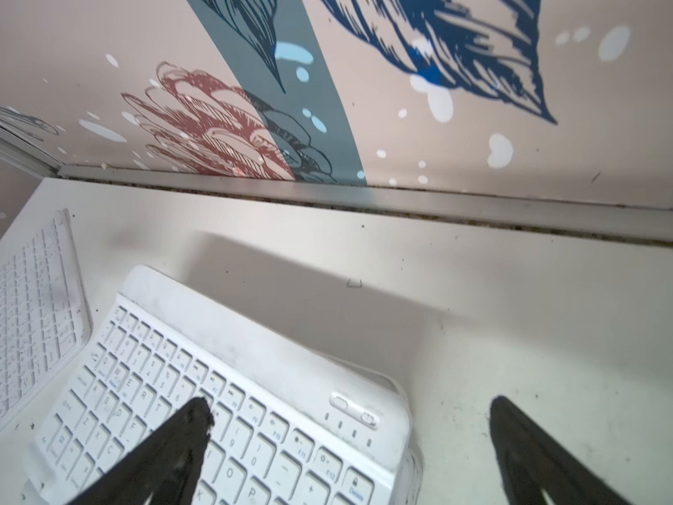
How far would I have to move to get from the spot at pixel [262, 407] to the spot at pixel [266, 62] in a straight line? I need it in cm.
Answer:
~21.8 cm.
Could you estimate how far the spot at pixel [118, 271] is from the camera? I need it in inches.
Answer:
~13.4 in.
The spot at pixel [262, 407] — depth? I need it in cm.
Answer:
~16.3 cm.
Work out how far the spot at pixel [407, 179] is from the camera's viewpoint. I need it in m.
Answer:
~0.257 m.
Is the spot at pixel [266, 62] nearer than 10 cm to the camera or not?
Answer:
Nope.
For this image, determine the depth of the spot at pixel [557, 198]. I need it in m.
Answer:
~0.213 m.
